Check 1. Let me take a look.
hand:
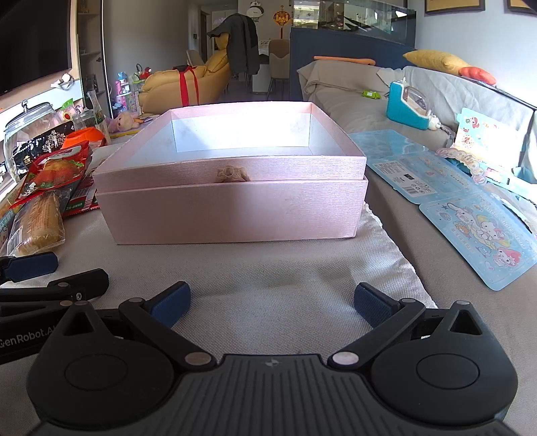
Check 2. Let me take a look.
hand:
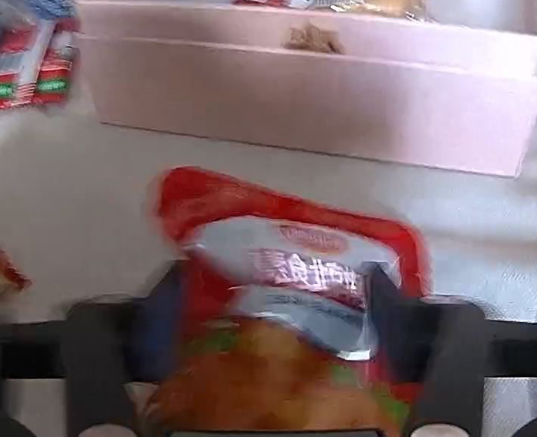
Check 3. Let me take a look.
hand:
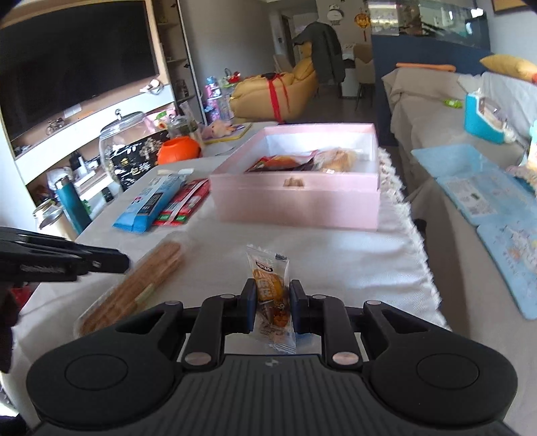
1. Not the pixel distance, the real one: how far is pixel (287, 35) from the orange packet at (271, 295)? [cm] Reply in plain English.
Just about 638.2cm.
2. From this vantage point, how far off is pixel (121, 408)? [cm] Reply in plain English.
3.3cm.
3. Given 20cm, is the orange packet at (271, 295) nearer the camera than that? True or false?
true
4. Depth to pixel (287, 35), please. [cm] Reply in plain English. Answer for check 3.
Roughly 460.8cm from the viewpoint.
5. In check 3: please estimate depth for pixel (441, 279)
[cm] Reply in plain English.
Pixel (441, 279) sits about 35.8cm away.
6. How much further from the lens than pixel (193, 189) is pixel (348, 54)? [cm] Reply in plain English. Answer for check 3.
by 224.5cm
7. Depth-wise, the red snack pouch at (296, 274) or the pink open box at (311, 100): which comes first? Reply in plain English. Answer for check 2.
That's the red snack pouch.
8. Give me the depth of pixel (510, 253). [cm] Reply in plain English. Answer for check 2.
Somewhere near 19.7cm.
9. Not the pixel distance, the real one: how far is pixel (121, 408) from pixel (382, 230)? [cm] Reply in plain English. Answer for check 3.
The distance is about 26.8cm.
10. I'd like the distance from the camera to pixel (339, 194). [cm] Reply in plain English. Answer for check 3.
Approximately 24.5cm.
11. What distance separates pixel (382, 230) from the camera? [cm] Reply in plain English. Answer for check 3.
About 25.2cm.
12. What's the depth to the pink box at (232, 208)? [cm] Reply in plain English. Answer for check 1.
The camera is 16.4cm from the pink box at (232, 208).
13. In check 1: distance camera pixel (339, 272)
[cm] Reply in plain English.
The camera is 16.1cm from pixel (339, 272).
